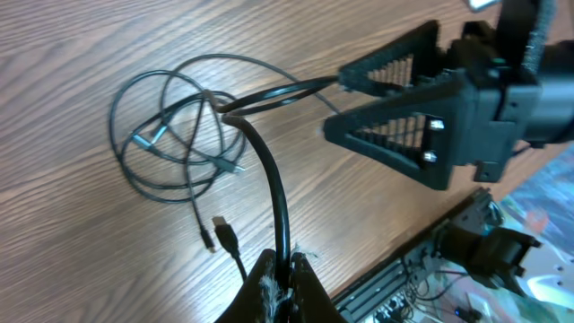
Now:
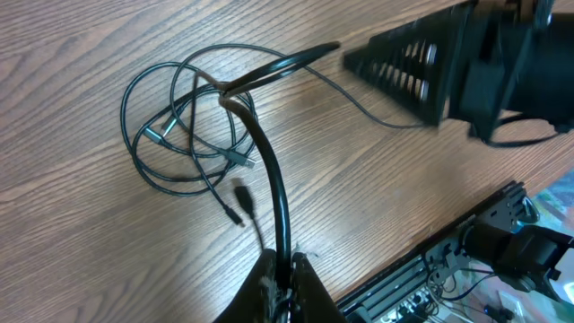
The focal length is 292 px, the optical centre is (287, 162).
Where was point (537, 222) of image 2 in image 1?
[503, 225]
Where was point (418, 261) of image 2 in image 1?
[397, 264]
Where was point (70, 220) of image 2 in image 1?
[51, 229]
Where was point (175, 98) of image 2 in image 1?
[165, 105]
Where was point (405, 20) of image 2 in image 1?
[384, 37]
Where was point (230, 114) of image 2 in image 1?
[220, 123]
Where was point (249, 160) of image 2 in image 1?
[238, 167]
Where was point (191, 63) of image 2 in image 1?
[181, 71]
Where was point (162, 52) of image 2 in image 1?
[152, 60]
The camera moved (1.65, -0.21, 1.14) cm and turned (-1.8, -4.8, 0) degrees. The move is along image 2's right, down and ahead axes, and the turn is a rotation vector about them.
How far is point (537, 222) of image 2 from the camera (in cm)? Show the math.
Same point in image 1: (503, 225)
Lens distortion: small
Corrected for the turn = (503, 225) rotated by (1.8, 4.8, 0) degrees = (542, 219)
Parallax in x = 542 − 537 = 5 px, too small to triangulate
Depth by eye ≈ 55.7 cm
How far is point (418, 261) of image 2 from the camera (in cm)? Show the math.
Same point in image 1: (397, 264)
Lens distortion: small
Corrected for the turn = (397, 264) rotated by (1.8, 4.8, 0) degrees = (425, 257)
Parallax in x = 425 − 418 = 7 px, too small to triangulate
Depth by eye ≈ 49.2 cm
